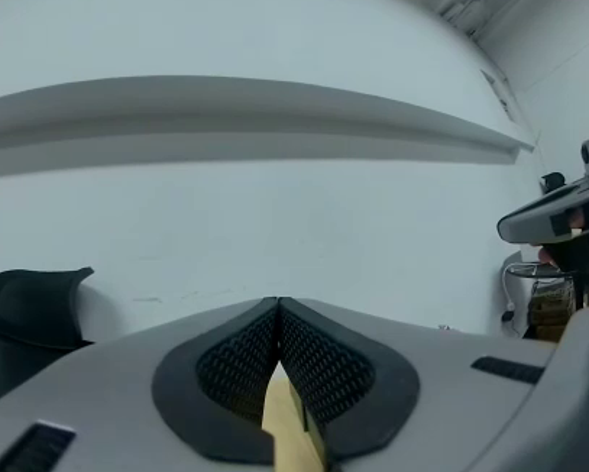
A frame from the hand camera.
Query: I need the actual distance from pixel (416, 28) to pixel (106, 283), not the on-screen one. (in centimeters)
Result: 199.8 cm or so.
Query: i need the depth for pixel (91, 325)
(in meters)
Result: Approximately 0.401 m.
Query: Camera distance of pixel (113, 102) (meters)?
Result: About 0.388 m.
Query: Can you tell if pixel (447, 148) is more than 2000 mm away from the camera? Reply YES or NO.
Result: NO.
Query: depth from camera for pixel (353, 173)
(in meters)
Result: That's 0.711 m.
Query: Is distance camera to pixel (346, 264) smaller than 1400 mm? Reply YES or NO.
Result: YES.
